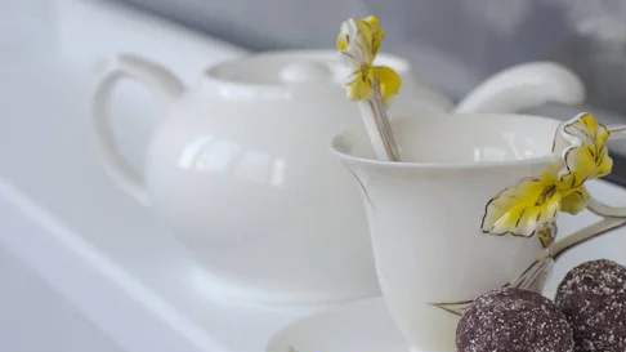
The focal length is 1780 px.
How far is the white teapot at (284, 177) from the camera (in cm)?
69.5
